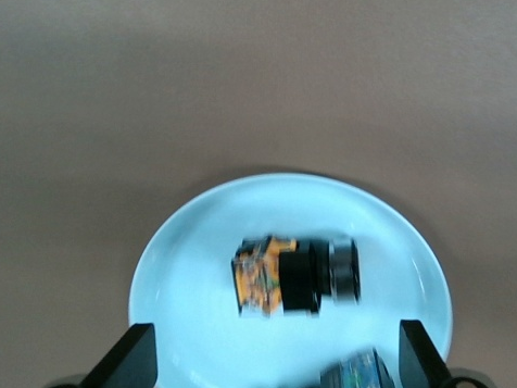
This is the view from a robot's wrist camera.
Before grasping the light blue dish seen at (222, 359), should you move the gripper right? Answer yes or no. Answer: No.
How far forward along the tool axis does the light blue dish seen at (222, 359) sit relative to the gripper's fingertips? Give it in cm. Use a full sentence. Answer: Along the tool axis, the light blue dish seen at (222, 359) sits beyond the tool tip by 10.0 centimetres.
